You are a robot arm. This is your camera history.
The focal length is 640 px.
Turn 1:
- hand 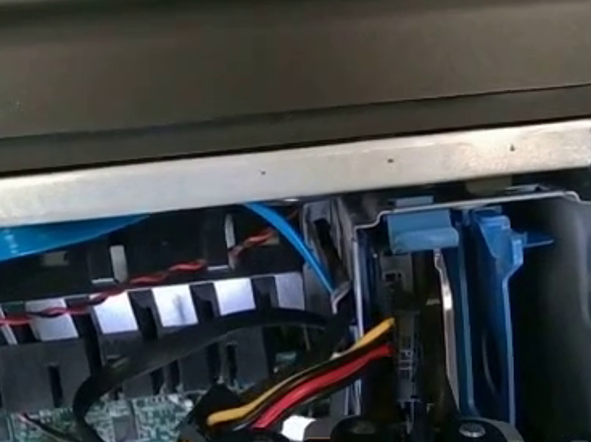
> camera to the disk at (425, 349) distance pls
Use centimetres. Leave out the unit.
16.5
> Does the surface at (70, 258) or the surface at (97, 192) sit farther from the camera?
surface at (70, 258)
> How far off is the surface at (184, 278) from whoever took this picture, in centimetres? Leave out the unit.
21.1
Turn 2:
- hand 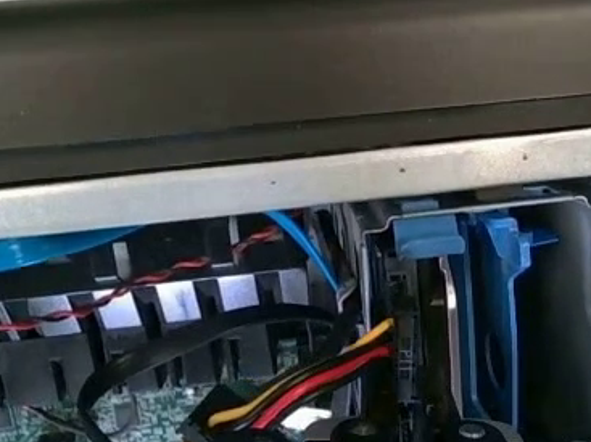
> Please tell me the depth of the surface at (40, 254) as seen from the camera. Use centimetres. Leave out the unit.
14.9
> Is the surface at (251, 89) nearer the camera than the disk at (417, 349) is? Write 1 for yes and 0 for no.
1
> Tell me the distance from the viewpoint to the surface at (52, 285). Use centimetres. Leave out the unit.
21.6
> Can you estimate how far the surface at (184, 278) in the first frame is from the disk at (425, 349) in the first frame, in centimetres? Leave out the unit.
8.5
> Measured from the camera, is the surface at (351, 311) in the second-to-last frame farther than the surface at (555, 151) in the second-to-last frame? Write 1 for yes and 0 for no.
1
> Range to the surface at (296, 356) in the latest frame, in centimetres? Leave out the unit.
23.5
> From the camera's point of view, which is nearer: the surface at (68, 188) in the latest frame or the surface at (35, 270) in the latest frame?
surface at (68, 188) in the latest frame
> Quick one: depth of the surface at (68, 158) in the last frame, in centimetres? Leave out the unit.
13.7
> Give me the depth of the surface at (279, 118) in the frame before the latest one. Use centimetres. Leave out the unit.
13.9
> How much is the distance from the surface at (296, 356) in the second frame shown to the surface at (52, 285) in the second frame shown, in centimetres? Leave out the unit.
8.7
